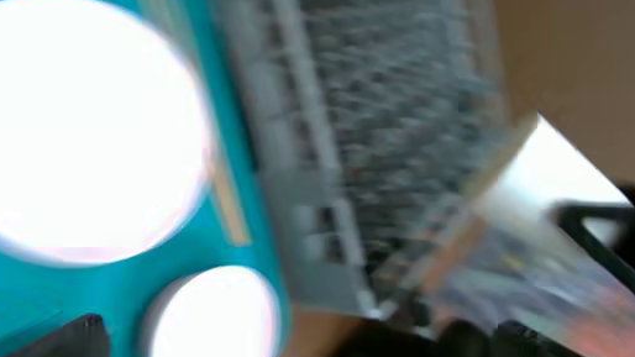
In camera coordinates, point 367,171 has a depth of 0.542m.
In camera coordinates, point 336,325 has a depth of 0.504m.
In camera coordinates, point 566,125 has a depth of 0.798m.
